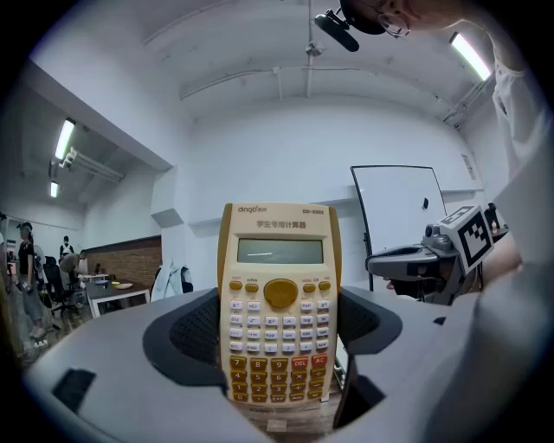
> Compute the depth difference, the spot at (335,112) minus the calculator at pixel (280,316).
It's 50.8 inches farther away.
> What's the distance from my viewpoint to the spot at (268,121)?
It's roughly 55.1 inches from the lens.
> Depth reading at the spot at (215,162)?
Its depth is about 53.5 inches.
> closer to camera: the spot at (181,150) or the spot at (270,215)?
The spot at (270,215), I think.
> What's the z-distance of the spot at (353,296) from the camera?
About 2.4 inches from the camera.
